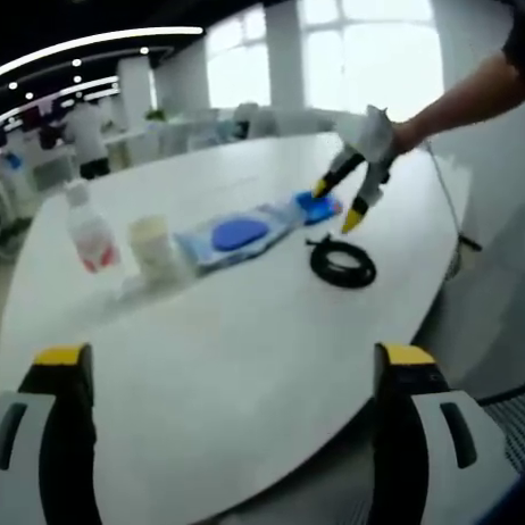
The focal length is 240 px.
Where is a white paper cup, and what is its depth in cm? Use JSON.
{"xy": [150, 246], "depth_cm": 31.6}
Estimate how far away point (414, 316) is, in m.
0.250
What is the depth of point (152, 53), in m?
4.352
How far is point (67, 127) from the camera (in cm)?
198.6
